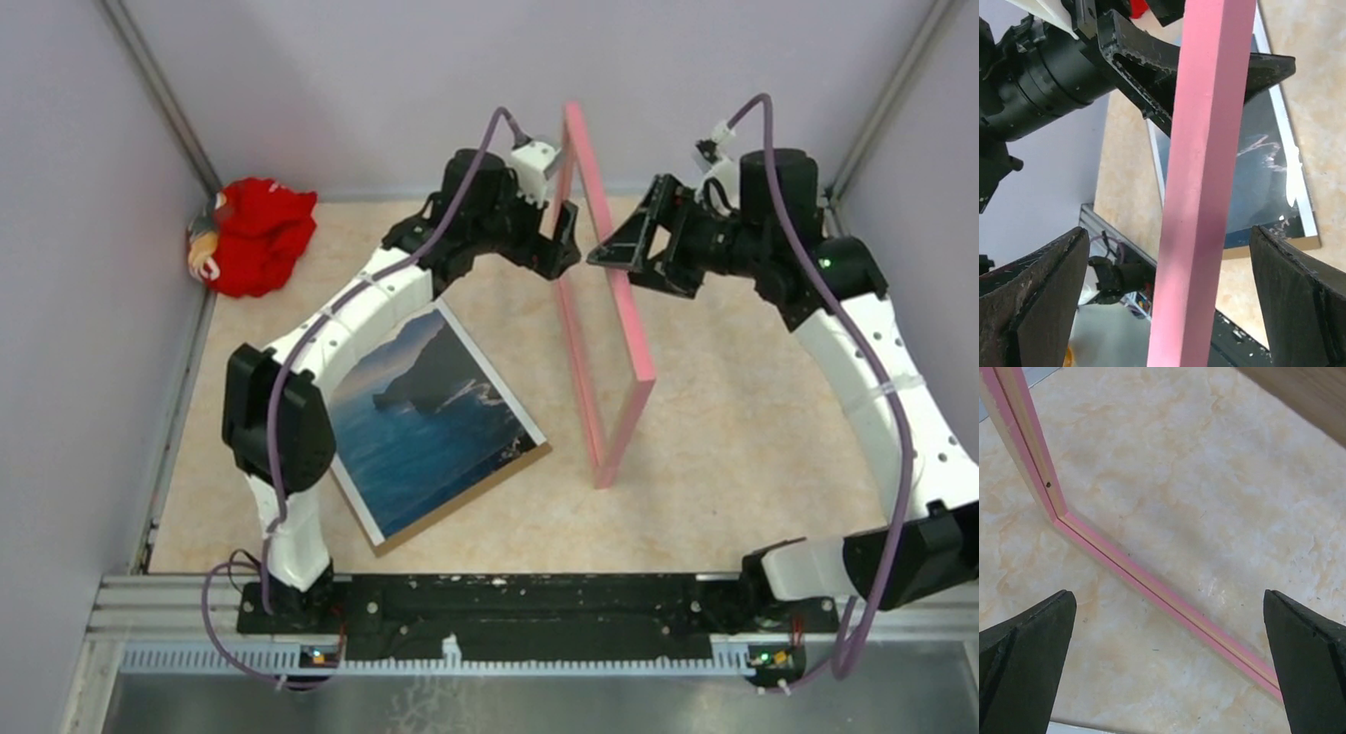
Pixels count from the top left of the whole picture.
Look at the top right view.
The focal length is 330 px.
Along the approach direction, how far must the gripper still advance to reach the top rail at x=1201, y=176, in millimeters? Approximately 6 millimeters.
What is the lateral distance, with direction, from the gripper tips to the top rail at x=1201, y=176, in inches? Maybe 0.5 inches to the right.
